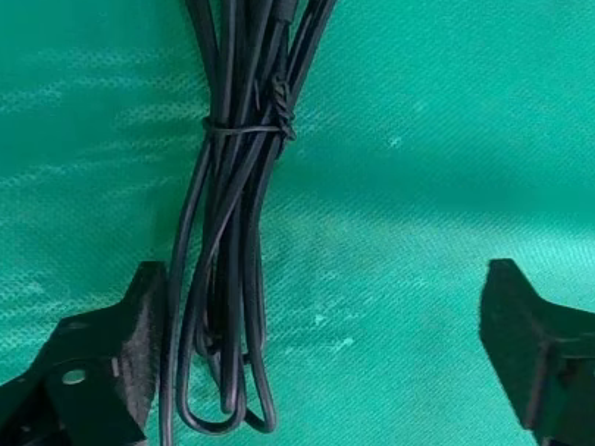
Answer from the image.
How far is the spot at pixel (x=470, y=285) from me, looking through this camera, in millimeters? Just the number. 194
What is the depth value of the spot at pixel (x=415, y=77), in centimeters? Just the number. 17.2
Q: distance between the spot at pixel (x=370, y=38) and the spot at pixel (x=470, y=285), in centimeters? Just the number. 7.9
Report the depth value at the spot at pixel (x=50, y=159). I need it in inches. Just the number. 5.8
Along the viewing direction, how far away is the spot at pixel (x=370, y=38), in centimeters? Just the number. 16.6
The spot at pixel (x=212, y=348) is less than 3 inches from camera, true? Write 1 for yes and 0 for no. 0
